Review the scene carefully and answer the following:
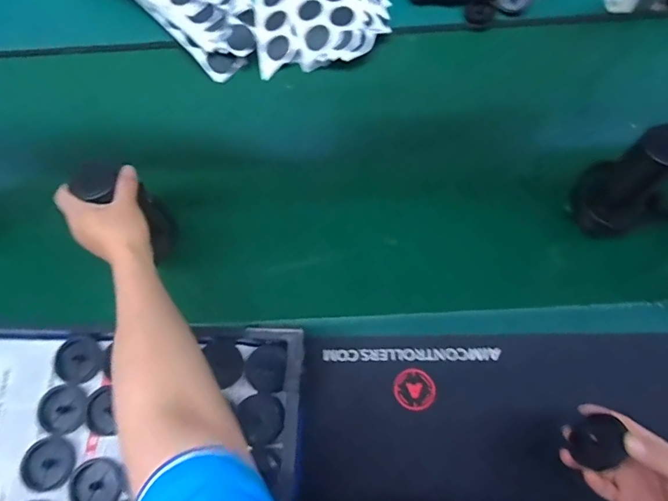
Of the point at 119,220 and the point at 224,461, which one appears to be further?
the point at 119,220

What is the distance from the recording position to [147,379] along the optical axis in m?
0.34

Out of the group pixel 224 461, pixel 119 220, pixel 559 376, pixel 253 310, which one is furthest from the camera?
pixel 253 310

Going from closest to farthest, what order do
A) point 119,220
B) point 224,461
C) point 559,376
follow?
point 224,461
point 119,220
point 559,376

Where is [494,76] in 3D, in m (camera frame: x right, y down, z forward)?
(0.269, -0.292, 0.766)

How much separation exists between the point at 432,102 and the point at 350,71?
146 mm

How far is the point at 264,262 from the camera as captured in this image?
0.77 metres

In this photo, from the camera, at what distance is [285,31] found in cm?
77.8

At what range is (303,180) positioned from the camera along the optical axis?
78.3 centimetres

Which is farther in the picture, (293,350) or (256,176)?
(256,176)

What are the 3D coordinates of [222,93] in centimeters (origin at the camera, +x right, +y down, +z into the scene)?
(-18.7, -26.4, 76.6)

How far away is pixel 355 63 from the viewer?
0.77 meters

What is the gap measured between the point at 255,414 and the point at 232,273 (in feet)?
0.95

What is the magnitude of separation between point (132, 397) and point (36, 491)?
0.27 metres

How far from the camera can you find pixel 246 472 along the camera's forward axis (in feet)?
0.89

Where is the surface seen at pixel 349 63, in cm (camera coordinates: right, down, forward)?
(2.6, -31.4, 76.6)

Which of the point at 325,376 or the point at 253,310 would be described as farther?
the point at 253,310

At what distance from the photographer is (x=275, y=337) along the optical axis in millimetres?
497

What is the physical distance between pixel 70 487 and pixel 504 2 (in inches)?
37.28

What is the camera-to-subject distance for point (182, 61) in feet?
2.54

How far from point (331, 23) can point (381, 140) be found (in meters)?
0.21

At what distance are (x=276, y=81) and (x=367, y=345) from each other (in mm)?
471

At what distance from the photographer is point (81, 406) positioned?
20.32 inches
